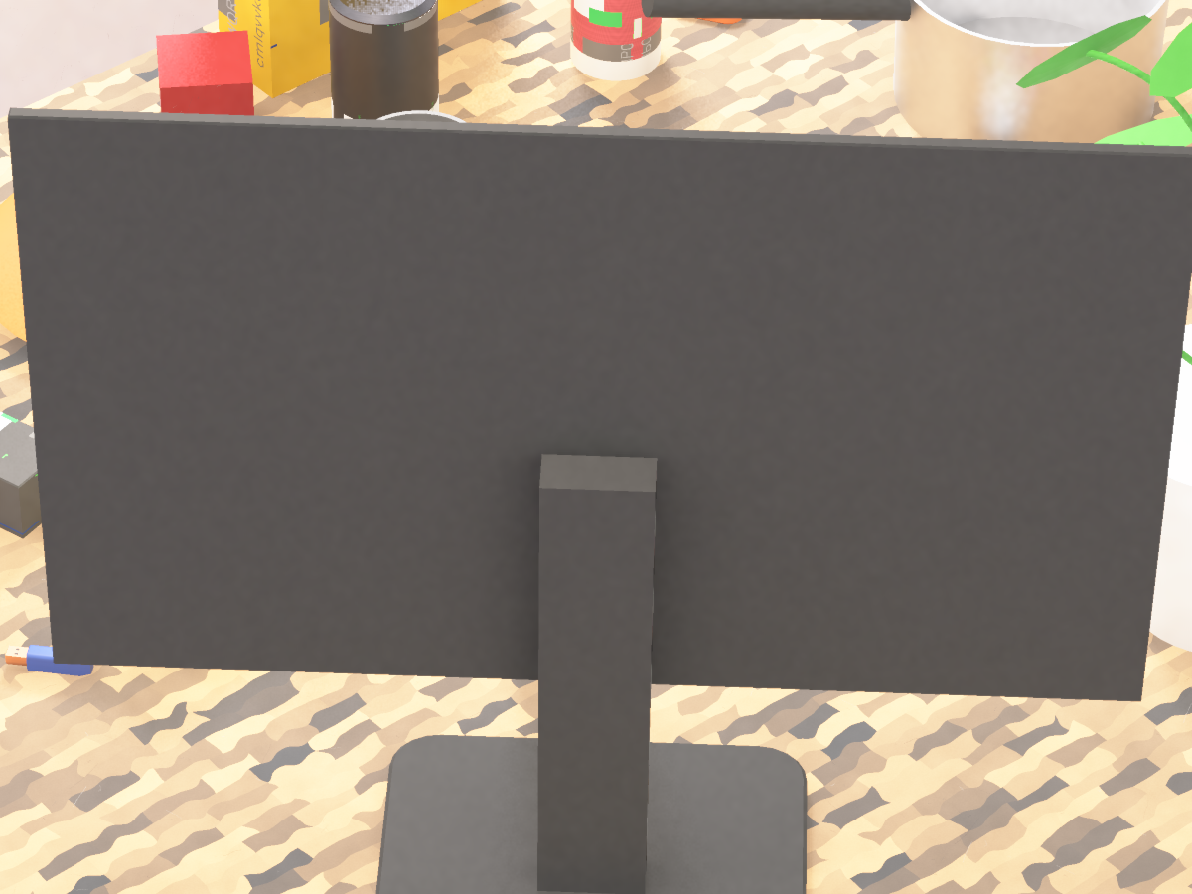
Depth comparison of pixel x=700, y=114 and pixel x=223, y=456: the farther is pixel x=700, y=114.
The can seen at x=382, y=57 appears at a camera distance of 9.2ft.
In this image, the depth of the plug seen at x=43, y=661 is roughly 8.3ft.
